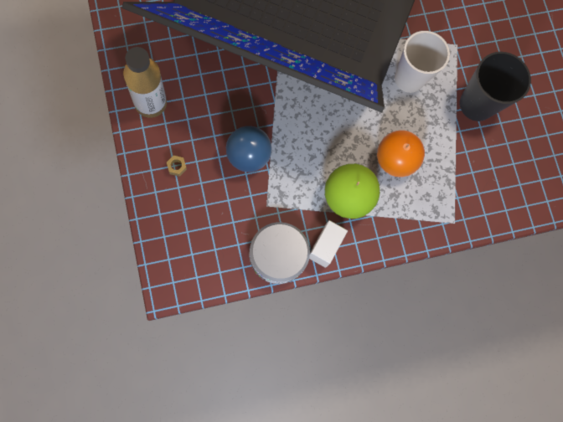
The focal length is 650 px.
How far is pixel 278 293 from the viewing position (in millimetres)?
1739

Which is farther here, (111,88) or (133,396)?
(133,396)

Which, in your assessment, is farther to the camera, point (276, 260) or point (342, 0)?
point (342, 0)

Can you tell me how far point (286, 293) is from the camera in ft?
5.713

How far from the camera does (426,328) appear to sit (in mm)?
1752

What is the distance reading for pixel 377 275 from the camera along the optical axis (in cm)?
177.2

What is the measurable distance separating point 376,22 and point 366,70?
0.085m

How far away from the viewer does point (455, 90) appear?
40.40 inches

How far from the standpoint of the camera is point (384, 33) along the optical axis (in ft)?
3.360

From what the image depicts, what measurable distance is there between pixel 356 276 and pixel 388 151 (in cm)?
87.3

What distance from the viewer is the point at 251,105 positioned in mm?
993

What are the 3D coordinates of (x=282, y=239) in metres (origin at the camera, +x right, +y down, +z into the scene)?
(0.002, 0.040, 0.916)

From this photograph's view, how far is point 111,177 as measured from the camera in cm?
177.1

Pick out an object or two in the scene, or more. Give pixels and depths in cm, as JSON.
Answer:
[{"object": "cup", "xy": [422, 58], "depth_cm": 99.8}, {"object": "can", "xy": [279, 253], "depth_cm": 91.1}, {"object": "ball", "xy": [249, 148], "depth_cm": 90.9}, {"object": "nut", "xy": [176, 160], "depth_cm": 95.5}]

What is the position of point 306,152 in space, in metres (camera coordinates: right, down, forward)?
(0.037, -0.088, 0.983)

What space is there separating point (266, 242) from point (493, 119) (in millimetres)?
416

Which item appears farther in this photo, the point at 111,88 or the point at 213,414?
the point at 213,414

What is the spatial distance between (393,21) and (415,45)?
0.084 metres
